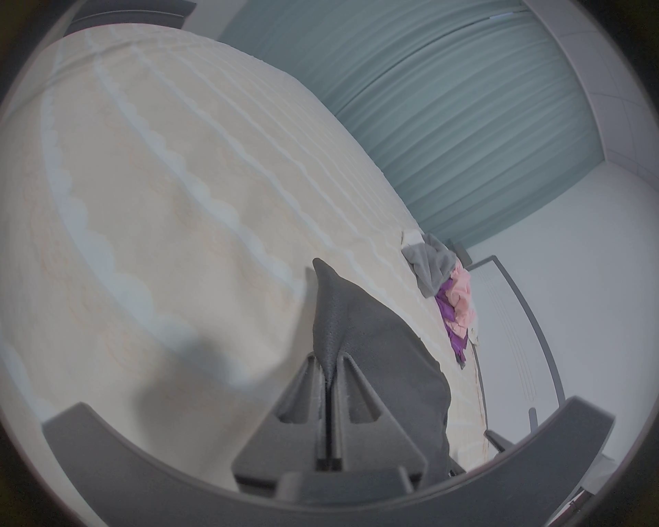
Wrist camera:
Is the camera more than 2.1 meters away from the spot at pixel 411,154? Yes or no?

No

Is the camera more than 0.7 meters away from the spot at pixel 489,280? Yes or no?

Yes

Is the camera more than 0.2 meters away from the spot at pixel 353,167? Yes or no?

Yes

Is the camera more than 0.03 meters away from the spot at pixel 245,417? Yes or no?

Yes

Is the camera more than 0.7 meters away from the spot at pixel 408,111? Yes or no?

Yes

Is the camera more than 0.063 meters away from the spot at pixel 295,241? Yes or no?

Yes

